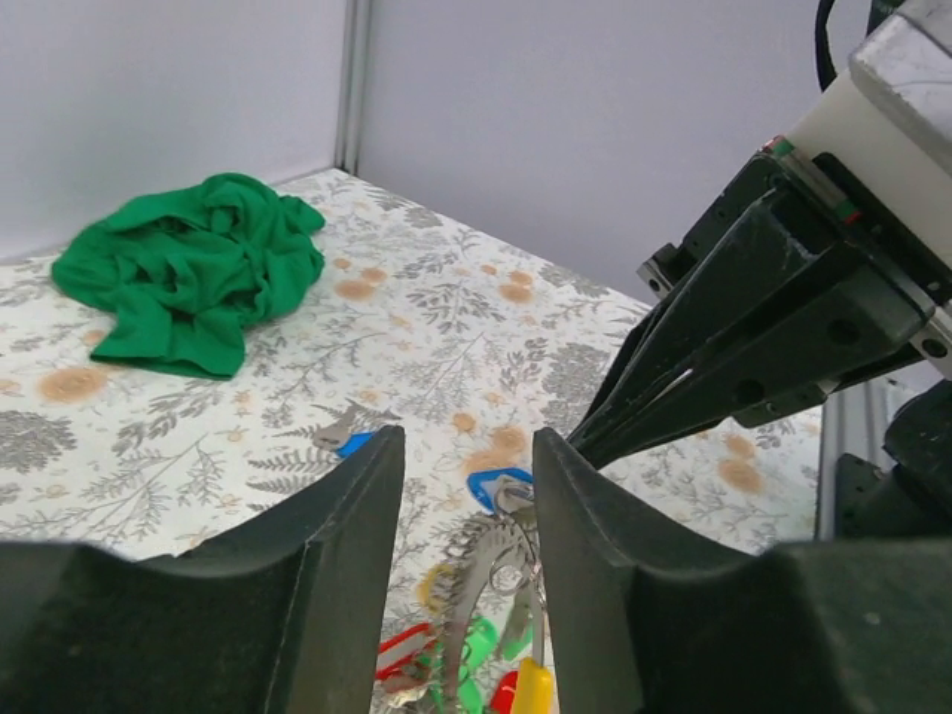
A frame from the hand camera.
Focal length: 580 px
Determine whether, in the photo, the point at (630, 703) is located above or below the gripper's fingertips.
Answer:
below
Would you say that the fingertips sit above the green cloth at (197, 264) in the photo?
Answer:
no
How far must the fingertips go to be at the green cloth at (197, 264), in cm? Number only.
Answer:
41.1
